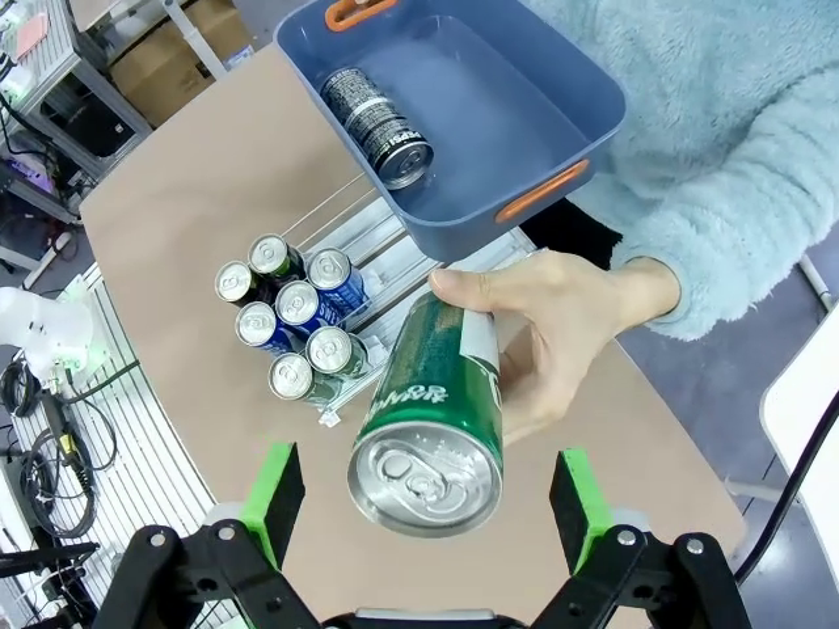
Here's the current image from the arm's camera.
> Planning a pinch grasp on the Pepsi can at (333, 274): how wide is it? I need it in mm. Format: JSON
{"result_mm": 46}
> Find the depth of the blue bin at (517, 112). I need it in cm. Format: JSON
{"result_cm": 40.1}
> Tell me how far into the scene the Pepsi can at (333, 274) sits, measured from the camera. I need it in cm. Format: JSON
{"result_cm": 52.7}
